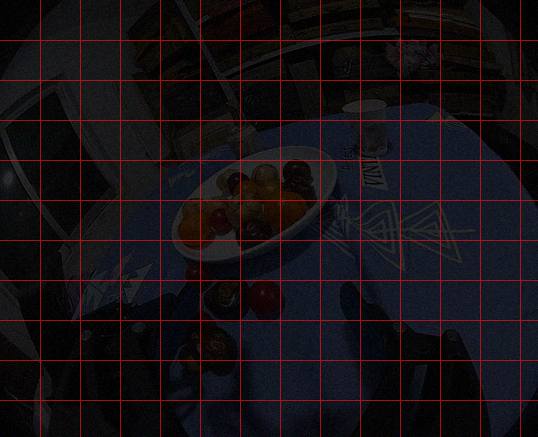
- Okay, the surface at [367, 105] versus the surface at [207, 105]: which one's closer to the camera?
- The surface at [367, 105].
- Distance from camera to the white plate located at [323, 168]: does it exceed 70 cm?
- Nope
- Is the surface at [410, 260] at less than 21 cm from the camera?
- Yep
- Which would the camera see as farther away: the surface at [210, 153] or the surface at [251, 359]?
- the surface at [210, 153]
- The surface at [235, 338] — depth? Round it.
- Approximately 18 cm.
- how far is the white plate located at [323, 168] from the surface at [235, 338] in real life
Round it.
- About 24 cm, straight-line.
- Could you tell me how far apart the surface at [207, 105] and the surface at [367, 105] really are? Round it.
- My estimate is 141 cm.
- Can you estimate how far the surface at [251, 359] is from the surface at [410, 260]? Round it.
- It's about 17 cm.
